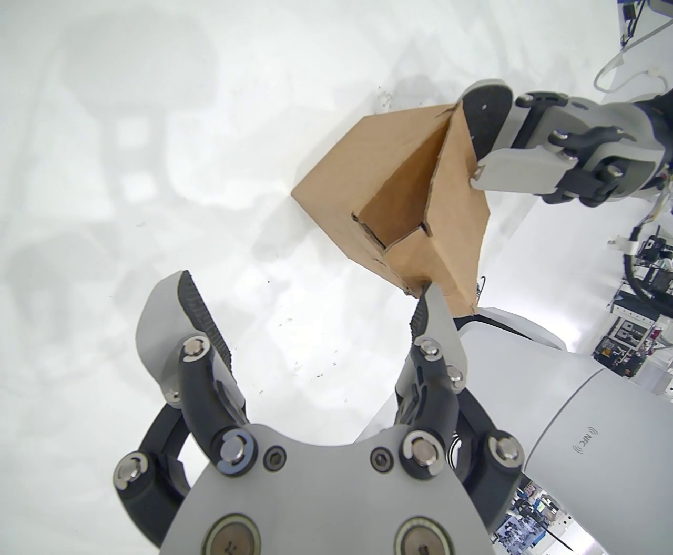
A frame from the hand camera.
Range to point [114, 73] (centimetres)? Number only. 11.1
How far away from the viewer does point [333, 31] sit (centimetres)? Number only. 14.8
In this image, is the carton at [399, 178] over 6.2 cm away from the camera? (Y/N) Y
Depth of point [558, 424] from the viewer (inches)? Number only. 12.8
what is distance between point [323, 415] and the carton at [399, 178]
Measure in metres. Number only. 0.298
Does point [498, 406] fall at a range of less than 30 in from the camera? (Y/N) Y
